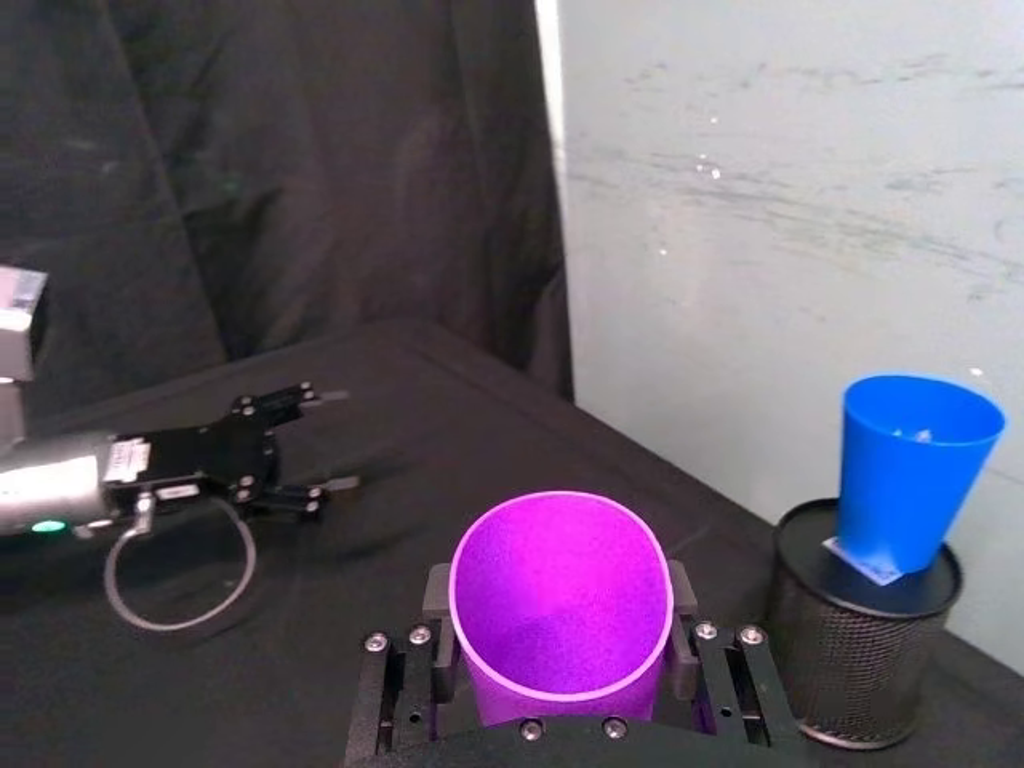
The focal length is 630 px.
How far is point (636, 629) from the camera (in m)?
0.161
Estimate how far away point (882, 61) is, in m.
0.546
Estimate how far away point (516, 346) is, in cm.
104.0
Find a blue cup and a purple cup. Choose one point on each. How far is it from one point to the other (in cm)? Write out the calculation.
Blue cup: at (893, 496), depth ≈ 27.8 cm
Purple cup: at (560, 588), depth ≈ 16.8 cm
Difference across the image ≈ 15.7 cm
Depth difference = 27.8 - 16.8 = 11.0 cm
Straight-line distance = √(difference across the image² + depth difference²) = √(15.7² + 11.0²) = 19.2 cm
